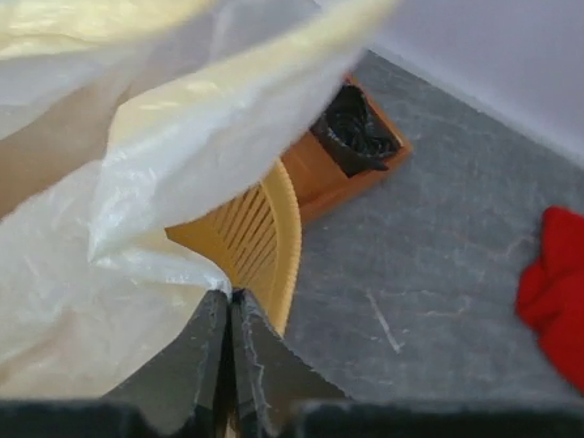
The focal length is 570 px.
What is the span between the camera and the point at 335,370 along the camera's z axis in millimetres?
538

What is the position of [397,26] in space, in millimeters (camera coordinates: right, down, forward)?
(126, -233, 710)

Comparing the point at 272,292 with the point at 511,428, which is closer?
the point at 511,428

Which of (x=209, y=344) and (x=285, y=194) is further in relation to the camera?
(x=285, y=194)

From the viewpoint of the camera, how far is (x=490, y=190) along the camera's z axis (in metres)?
0.676

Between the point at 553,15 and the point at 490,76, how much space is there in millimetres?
104

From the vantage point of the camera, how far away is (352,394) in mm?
533

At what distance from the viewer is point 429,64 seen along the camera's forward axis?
2.382ft

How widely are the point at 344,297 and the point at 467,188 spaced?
20.8 cm

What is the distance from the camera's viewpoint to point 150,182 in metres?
0.173

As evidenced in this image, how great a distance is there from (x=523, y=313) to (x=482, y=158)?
189 mm

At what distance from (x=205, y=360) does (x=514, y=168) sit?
26.38 inches

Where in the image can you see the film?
(37, 288)

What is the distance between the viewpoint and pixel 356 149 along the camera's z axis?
1.929ft

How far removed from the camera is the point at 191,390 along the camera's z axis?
0.261 ft

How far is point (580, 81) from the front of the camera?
0.671 metres

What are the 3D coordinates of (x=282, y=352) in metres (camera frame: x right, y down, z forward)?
(-0.002, 0.023, 0.098)

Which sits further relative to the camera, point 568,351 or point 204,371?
point 568,351
